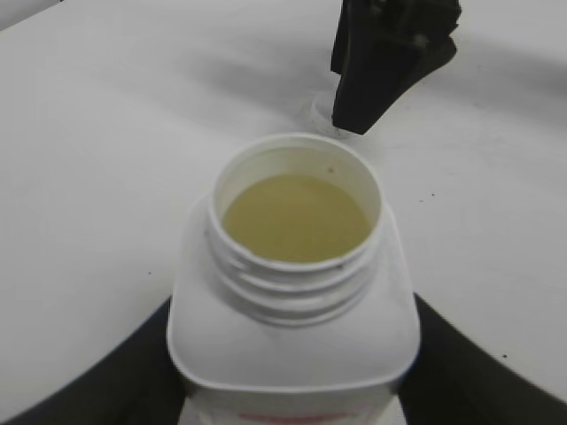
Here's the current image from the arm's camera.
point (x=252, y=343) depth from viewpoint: 0.079 m
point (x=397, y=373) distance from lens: 0.083 m
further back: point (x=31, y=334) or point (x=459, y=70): point (x=459, y=70)
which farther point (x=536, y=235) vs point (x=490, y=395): point (x=536, y=235)
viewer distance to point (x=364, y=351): 0.081 m
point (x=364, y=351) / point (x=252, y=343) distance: 0.021 m
